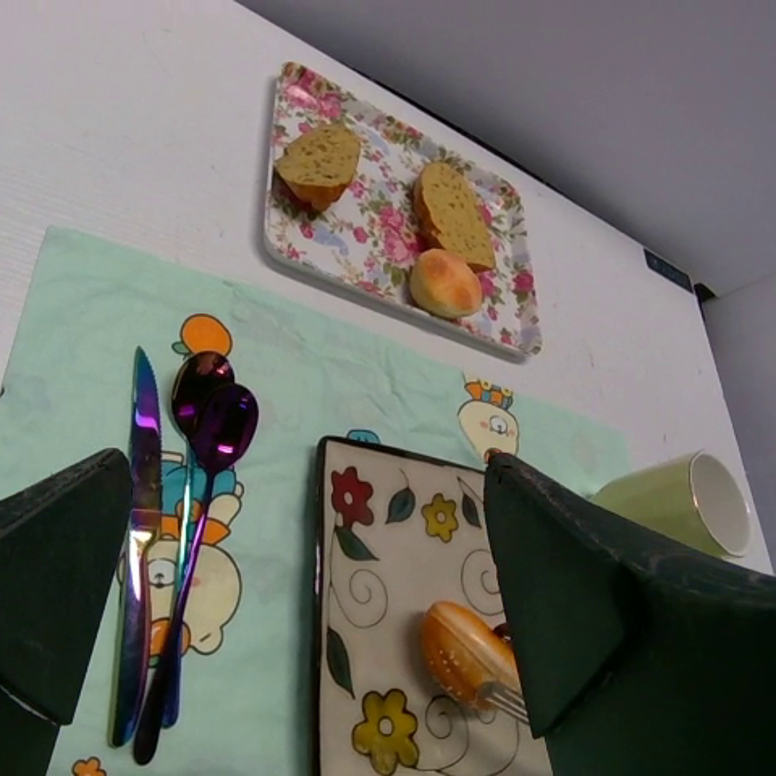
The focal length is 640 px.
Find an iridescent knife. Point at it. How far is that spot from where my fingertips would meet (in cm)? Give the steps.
Where the fingertips would meet: at (304, 465), depth ≈ 14.9 cm
Iridescent knife: at (147, 489), depth ≈ 36.4 cm
Forward = object depth − fingertip depth = 36.4 − 14.9 = 21.5 cm
Right of the fingertips ≈ -9.7 cm
Down from the fingertips ≈ 3.8 cm
Total distance = √(forward² + right² + down²) = √(21.5² + (-9.7)² + 3.8²) = 23.9 cm
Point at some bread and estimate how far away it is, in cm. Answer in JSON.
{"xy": [445, 198], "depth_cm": 58.3}
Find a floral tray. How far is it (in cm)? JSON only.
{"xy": [362, 246], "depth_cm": 53.5}
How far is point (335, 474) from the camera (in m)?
0.419
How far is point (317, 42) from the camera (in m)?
0.637
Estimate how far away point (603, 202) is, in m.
0.803
